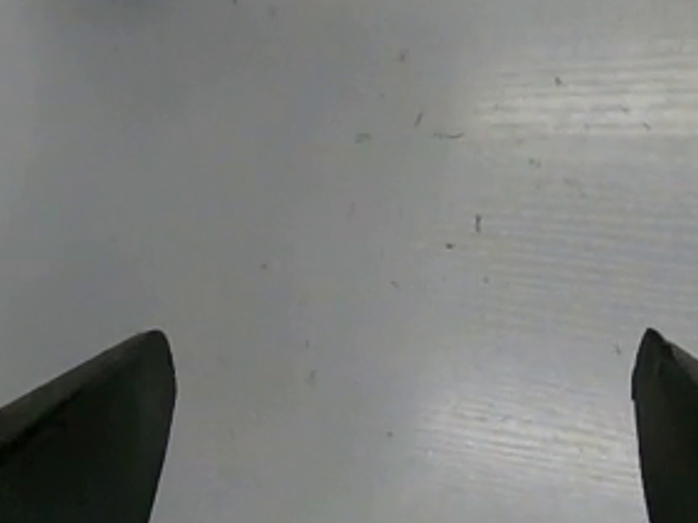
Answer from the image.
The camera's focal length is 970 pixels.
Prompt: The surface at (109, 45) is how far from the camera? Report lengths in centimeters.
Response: I'd estimate 52.2 cm.

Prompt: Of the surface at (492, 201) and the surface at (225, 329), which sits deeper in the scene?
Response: The surface at (225, 329) is further.

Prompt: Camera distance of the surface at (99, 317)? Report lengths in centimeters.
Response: 52.9 cm.

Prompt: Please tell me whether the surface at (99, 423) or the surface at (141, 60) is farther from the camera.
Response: The surface at (141, 60) sits farther back.

